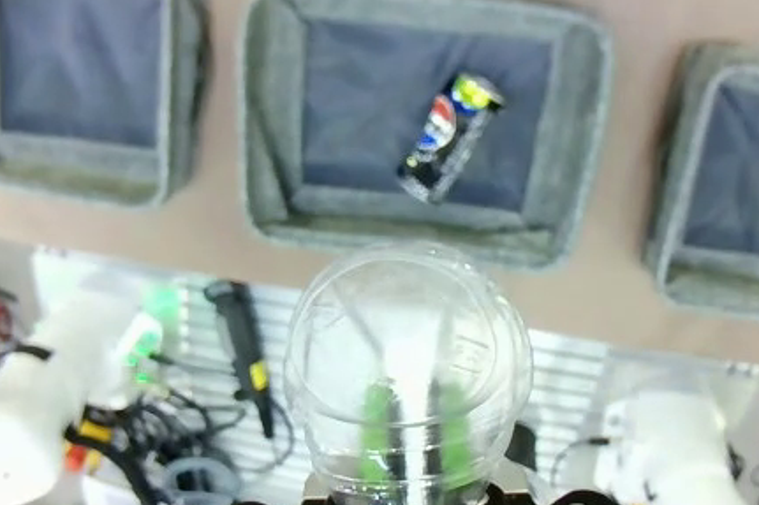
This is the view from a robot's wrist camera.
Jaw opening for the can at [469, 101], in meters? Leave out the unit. 0.044
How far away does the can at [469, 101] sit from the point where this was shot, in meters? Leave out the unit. 0.507
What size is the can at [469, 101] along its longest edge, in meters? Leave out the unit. 0.118
